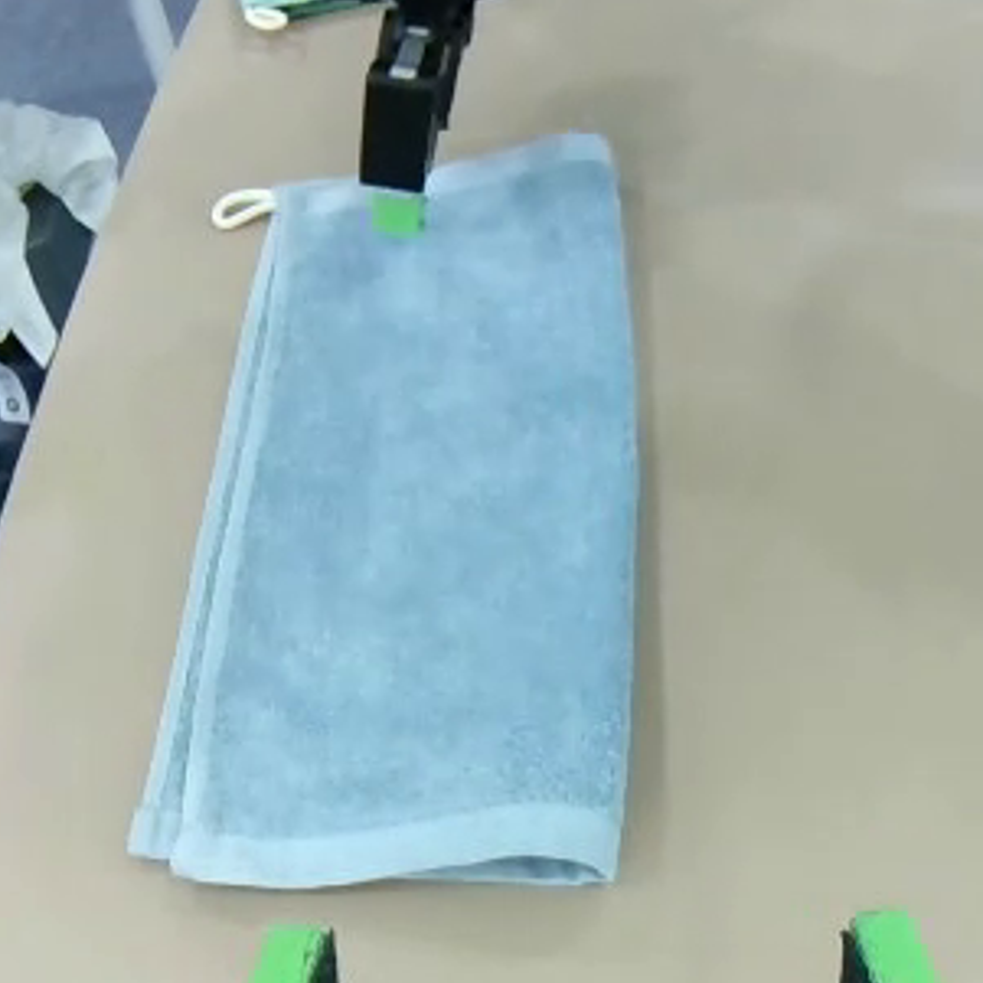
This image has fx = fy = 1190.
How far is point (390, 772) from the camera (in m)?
0.413
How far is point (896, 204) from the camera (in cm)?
53.5
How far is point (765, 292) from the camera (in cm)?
51.0
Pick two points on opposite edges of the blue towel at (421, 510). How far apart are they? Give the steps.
Physical size: about 17.4 cm
Opposite edges: (212, 501), (636, 520)
Apparent size = sqrt((636 - 212)^2 + (520 - 501)^2) = 424 px
